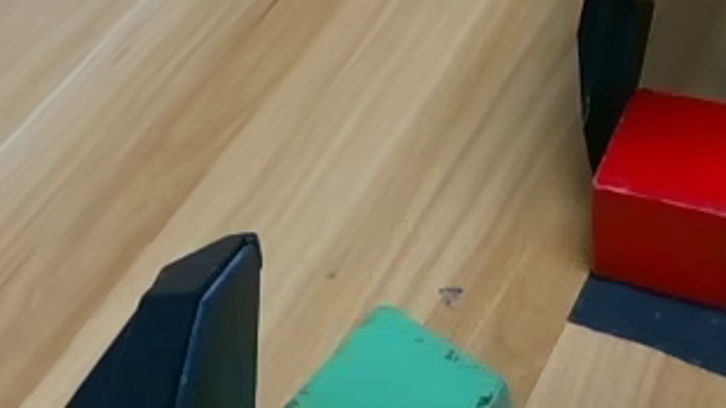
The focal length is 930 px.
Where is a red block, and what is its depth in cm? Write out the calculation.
Position in the image: (680, 172)
Edge pixels: (657, 292), (695, 99)
Size in pixels = sqrt((695 - 657)^2 + (292 - 99)^2) = 197 px
Actual size: about 5.5 cm
Distance from the camera = focal length * actual size / size in pixels = 930 * 5.5 / 197 = 26.0 cm
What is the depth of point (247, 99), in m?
0.35
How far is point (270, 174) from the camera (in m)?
0.32
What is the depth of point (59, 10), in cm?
39.7
